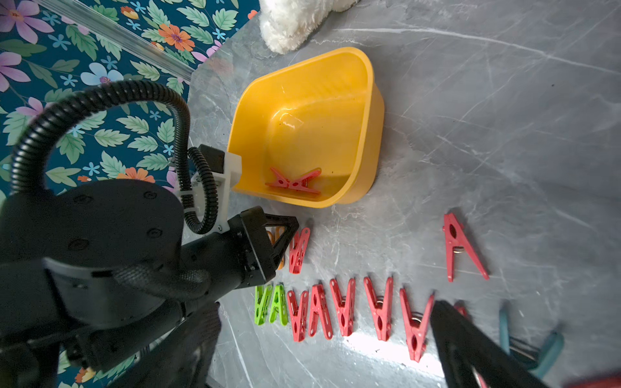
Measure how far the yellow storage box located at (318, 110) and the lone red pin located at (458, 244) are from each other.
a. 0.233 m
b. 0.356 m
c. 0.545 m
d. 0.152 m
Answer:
a
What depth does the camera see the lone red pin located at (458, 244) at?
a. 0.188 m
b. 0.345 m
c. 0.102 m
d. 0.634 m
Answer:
a
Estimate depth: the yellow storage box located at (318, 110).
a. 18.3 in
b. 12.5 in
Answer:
b
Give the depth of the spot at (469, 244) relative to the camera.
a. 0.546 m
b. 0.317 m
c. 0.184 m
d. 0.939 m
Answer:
c
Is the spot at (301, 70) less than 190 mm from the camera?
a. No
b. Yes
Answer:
a
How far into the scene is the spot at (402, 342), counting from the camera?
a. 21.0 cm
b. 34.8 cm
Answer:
a
